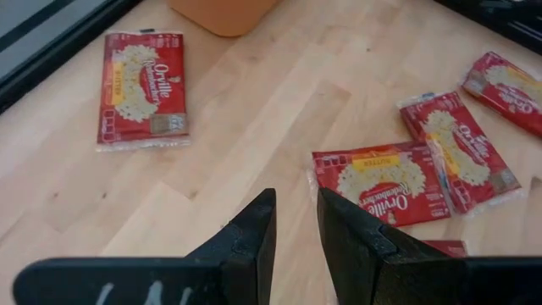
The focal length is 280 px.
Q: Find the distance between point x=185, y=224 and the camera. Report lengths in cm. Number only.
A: 30
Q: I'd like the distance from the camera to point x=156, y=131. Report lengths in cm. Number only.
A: 33
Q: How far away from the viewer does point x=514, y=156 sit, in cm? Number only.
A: 39
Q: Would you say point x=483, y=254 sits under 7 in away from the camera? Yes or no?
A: No.
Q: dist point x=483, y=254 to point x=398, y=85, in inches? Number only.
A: 10
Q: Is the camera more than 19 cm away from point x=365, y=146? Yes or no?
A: Yes.
